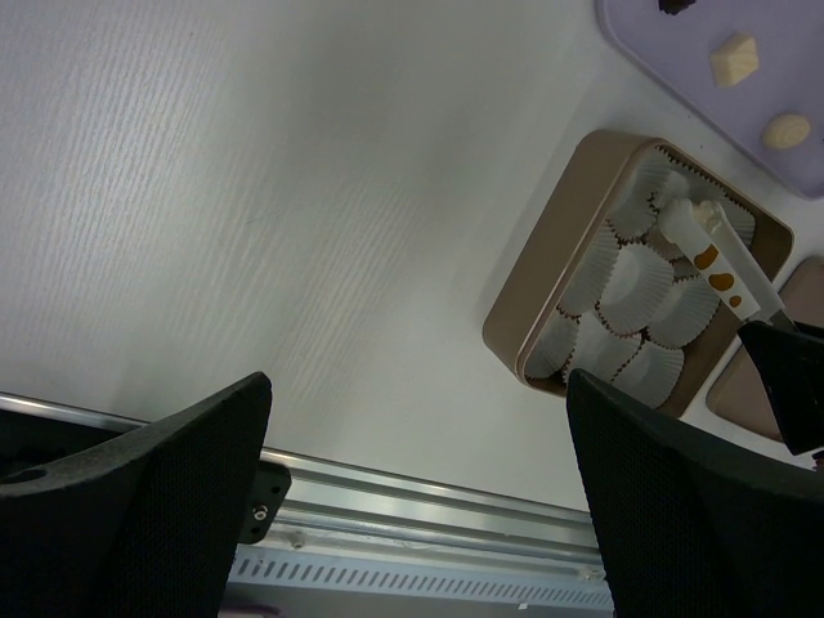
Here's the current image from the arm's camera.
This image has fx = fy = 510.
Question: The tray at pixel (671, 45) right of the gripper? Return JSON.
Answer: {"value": true}

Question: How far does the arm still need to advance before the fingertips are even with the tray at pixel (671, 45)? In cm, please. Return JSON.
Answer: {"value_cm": 27.9}

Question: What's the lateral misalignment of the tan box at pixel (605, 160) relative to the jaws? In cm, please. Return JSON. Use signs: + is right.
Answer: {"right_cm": 12.3}

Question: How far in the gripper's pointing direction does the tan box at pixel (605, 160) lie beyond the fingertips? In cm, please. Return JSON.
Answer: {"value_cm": 20.3}

